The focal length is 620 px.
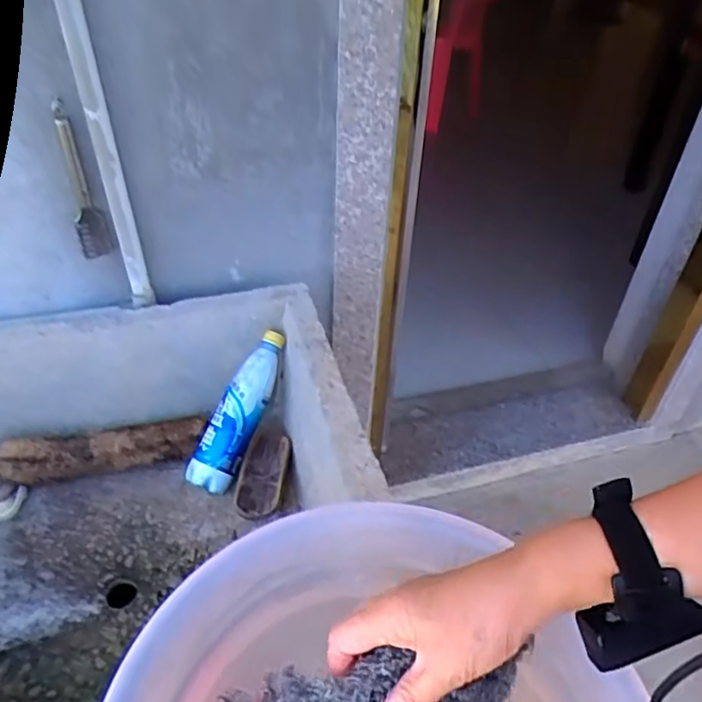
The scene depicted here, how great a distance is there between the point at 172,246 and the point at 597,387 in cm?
129.0

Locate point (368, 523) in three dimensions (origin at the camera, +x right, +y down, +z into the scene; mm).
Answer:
(14, 138, 496)

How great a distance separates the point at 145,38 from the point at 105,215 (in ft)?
0.716

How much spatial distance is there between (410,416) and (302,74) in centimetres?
100.6

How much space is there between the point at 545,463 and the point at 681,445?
476mm

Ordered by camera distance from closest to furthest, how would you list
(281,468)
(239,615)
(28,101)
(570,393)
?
(239,615) < (28,101) < (281,468) < (570,393)

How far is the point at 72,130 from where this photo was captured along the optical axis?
2.319ft

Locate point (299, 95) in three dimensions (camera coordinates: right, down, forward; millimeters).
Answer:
(-63, -313, 761)

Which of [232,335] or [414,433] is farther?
[414,433]

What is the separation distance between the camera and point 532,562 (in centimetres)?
35.2

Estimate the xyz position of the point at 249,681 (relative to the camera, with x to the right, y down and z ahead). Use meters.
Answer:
(-0.086, 0.278, 0.523)

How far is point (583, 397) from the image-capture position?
66.31 inches

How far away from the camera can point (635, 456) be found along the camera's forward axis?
163.4cm

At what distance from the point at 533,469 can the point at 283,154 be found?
1062 millimetres

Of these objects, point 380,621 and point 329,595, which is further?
point 329,595

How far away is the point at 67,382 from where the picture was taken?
0.833 m

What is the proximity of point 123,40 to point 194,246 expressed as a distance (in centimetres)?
27.3

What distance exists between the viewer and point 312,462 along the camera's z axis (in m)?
0.775

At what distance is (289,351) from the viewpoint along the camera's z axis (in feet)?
2.850

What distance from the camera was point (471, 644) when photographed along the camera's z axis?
0.345m

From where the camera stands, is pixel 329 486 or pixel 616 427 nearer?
pixel 329 486

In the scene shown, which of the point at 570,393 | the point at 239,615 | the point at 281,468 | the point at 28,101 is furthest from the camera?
the point at 570,393

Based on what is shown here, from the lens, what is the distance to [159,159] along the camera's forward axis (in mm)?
771
